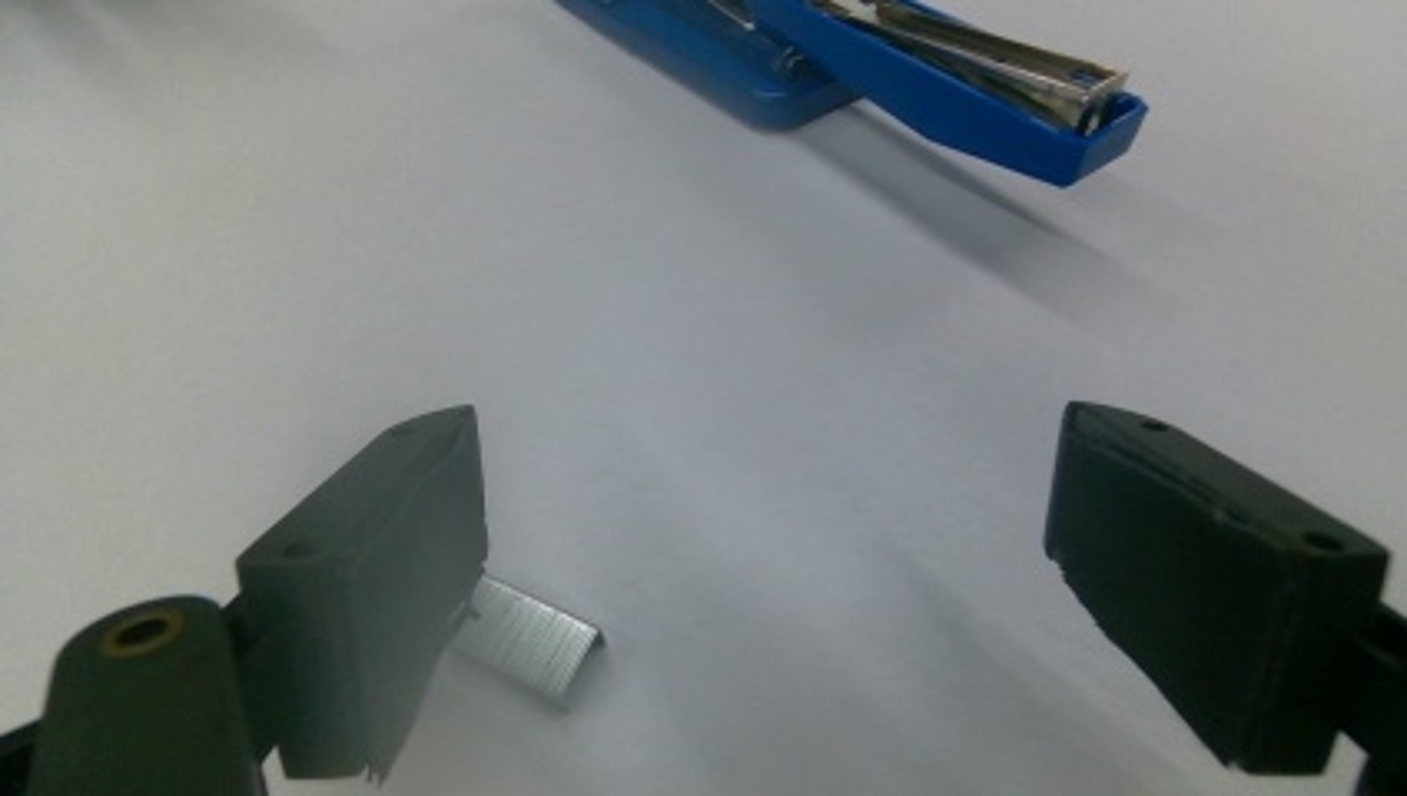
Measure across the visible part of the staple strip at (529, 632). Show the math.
Real size ~ 1.2 cm
Edge pixels: (509, 674), (543, 606)
Size in the image = sqrt((543 - 509)**2 + (674 - 606)**2) = 76 px
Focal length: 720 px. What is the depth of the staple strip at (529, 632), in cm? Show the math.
Distance = focal length * real size / size in the image = 720 * 1.2 / 76 = 11.4 cm
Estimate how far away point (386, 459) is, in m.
0.080
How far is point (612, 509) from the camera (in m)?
0.140
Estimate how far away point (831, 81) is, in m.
0.206
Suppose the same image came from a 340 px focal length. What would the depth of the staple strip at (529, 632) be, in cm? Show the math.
Distance = focal length * real size / size in the image = 340 * 1.2 / 76 = 5.4 cm
